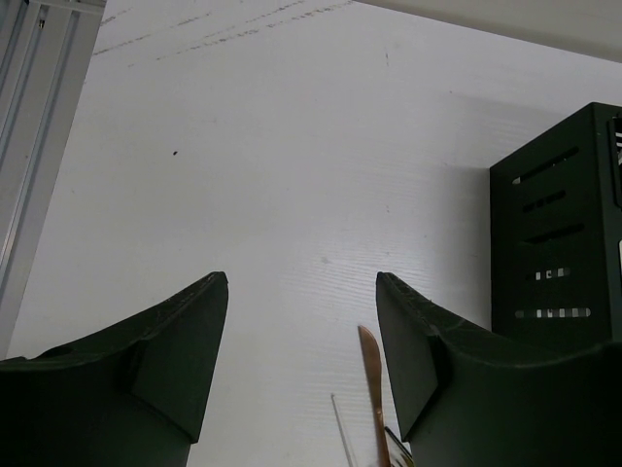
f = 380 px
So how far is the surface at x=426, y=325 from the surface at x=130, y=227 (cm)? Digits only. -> 31.0
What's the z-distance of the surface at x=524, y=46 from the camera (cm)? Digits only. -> 44.6
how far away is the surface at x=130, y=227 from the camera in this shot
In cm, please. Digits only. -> 33.4
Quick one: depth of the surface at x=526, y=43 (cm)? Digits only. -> 44.7
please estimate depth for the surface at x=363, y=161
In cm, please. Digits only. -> 38.2
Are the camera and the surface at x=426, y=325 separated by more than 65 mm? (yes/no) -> Yes
